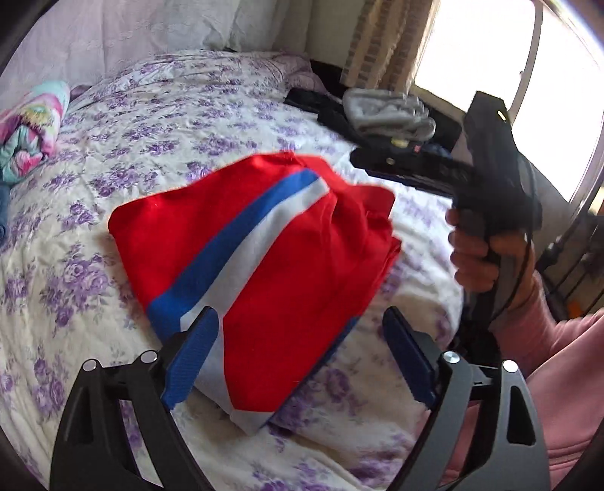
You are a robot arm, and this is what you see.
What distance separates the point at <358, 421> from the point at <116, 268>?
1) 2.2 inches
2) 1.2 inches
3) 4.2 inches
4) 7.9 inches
4) 7.9 inches
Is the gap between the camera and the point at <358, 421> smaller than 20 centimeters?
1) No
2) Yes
2) Yes
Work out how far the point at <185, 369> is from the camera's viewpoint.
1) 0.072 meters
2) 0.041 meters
1) 0.072 meters
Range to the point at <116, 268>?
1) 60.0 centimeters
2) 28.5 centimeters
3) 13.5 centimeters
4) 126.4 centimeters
3) 13.5 centimeters
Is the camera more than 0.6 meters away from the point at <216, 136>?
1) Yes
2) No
2) No
